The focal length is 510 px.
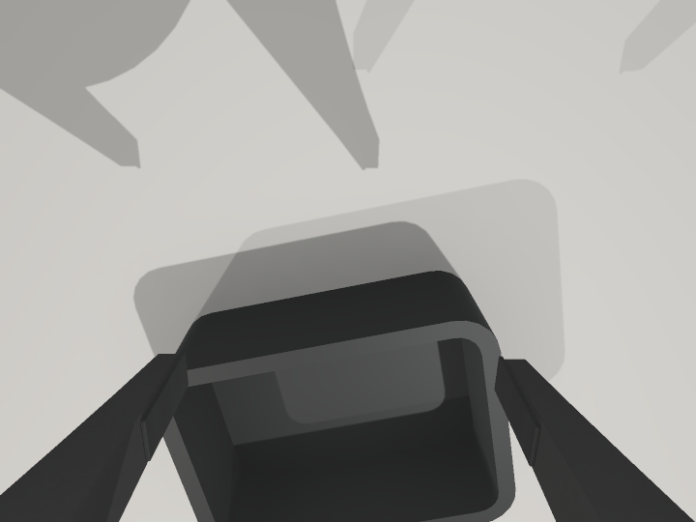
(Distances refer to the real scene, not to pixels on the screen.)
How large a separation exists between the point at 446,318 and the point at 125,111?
11.6cm

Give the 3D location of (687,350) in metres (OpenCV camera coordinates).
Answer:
(0.128, 0.034, 0.193)

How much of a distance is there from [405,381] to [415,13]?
0.410 ft

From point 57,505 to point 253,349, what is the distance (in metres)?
0.09

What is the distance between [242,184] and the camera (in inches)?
6.60

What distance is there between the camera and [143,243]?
17.4 centimetres

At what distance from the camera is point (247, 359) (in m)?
0.15

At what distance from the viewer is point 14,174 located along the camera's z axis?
16.5cm

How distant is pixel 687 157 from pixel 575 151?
3.7 cm

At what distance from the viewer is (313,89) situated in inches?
6.20

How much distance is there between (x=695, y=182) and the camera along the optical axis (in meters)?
0.17

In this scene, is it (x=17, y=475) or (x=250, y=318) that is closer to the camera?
(x=250, y=318)

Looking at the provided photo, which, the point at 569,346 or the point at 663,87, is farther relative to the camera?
the point at 569,346

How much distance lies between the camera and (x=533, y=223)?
17.4 centimetres

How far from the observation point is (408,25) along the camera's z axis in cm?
15.1

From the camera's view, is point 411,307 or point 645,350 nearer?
point 411,307

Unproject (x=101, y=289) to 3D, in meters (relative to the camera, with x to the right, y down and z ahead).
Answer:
(-0.087, 0.010, 0.180)
